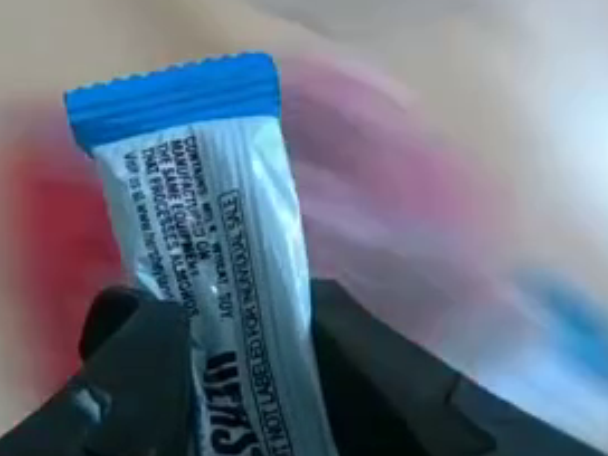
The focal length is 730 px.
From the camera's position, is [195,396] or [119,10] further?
[119,10]

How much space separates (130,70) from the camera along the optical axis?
0.212m

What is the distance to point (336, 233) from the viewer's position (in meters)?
0.203

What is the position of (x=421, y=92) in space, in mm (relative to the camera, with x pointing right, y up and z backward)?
(36, 43, -239)

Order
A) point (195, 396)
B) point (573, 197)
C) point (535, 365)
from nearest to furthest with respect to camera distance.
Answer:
1. point (195, 396)
2. point (535, 365)
3. point (573, 197)

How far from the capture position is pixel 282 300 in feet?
0.306

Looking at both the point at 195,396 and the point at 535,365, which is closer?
the point at 195,396

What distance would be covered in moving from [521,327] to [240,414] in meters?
0.136

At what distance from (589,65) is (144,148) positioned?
208 mm

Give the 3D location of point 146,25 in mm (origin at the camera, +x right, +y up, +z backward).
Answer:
(-49, 62, -218)

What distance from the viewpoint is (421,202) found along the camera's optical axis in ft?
0.711

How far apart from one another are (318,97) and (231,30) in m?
0.035

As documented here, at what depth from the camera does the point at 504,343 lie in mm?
205

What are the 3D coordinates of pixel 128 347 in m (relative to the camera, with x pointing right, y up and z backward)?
(-0.020, -0.013, -0.080)

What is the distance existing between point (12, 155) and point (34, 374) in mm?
61

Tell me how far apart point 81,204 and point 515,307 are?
12.3cm

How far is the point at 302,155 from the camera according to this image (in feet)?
0.686

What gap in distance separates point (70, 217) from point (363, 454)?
0.128 meters

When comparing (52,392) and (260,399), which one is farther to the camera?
(52,392)

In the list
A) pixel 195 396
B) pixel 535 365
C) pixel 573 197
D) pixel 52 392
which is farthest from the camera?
pixel 573 197

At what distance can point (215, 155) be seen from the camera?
0.097m

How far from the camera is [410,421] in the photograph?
69mm

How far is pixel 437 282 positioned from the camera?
8.28 inches
